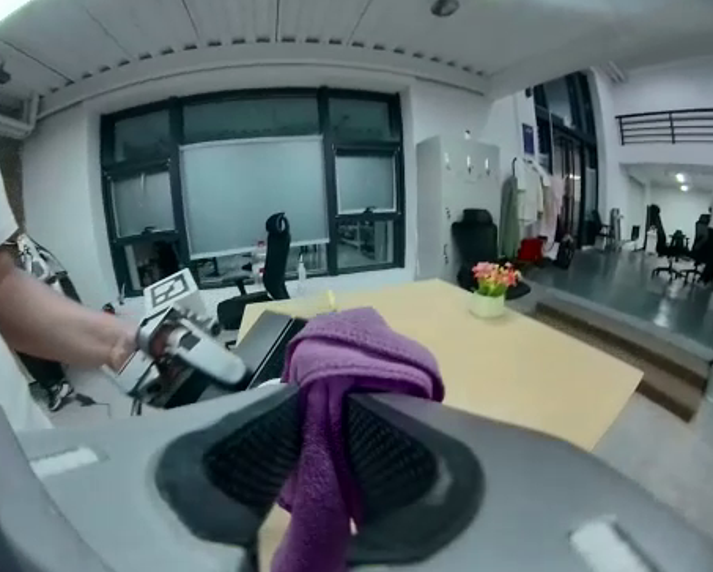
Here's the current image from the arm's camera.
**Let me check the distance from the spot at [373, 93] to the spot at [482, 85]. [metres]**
1.428 m.

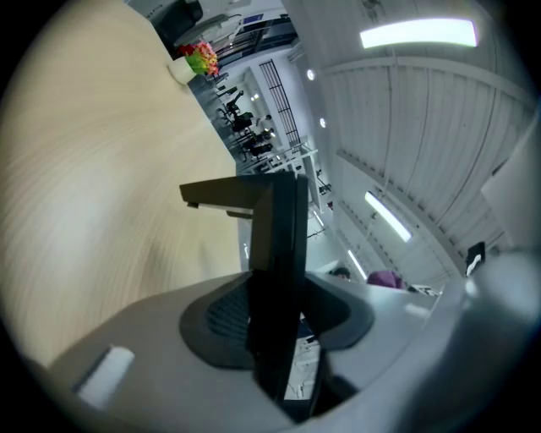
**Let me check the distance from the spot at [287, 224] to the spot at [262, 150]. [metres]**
4.625 m.

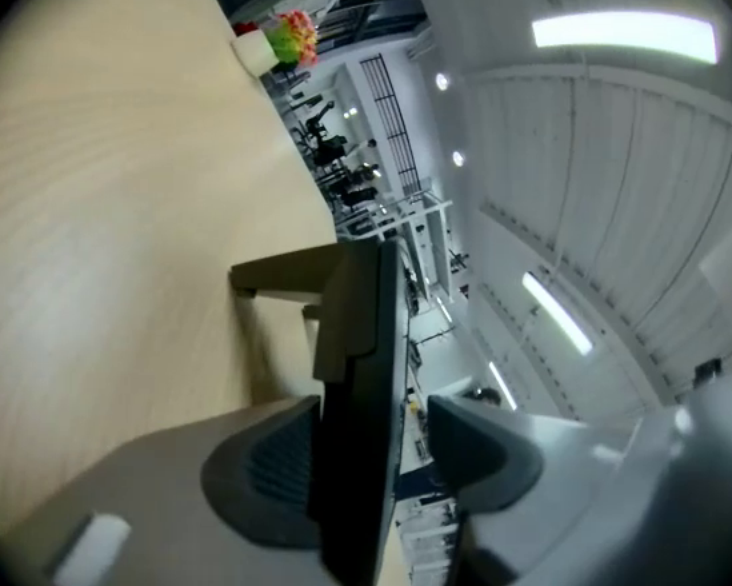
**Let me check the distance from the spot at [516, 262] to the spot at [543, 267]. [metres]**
0.554 m.

